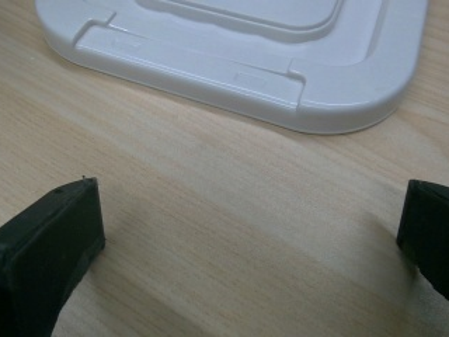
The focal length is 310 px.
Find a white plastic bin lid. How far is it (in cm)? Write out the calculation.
Pixel: (302, 63)
Endpoints: (86, 66), (414, 66)
Size in pixels = 414 - 86 = 328 px
Physical size ≈ 13.1 cm
Depth = focal length * physical size / size in pixels = 310 * 13.1 / 328 = 12.4 cm
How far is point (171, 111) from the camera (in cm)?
12.0
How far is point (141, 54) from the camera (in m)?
0.120
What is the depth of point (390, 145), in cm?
11.3
